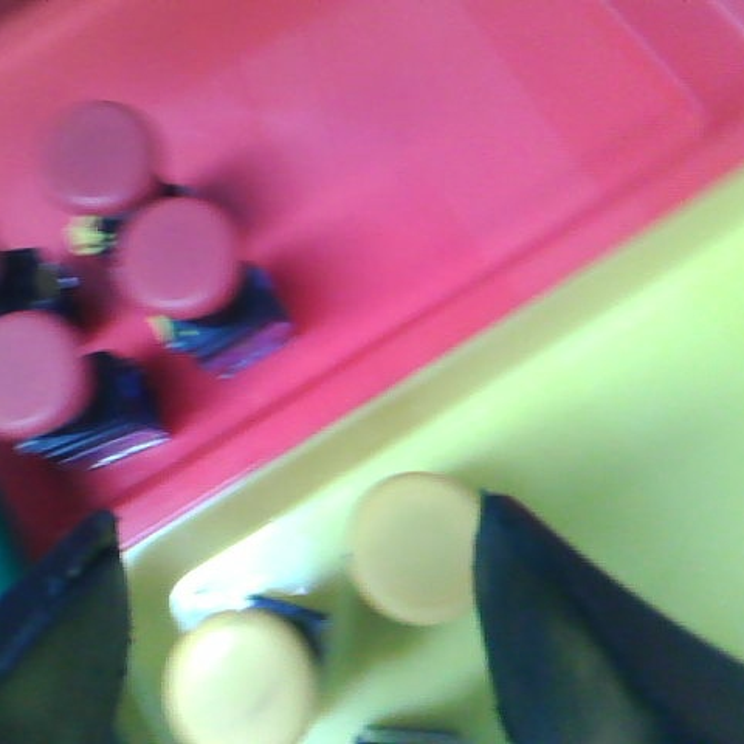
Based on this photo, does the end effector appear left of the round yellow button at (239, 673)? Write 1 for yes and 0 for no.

0

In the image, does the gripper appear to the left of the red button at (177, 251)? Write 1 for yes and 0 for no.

0

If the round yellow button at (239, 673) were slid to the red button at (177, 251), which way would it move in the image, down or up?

up

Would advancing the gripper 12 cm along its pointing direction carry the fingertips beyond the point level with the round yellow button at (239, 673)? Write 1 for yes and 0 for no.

1

